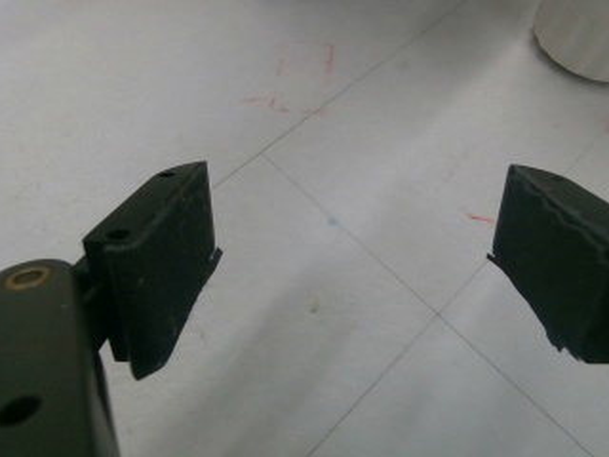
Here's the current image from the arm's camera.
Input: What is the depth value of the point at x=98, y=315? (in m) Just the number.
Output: 0.076
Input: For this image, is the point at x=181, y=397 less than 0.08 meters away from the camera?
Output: No.
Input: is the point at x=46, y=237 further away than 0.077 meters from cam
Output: Yes.
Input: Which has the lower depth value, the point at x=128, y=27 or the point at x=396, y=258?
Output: point at x=396, y=258
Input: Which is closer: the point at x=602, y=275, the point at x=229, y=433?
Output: point at x=602, y=275
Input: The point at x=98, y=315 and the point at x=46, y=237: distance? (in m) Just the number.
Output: 0.100
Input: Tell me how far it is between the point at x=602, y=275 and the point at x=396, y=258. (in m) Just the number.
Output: 0.081
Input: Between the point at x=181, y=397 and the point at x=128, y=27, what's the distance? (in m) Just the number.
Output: 0.175
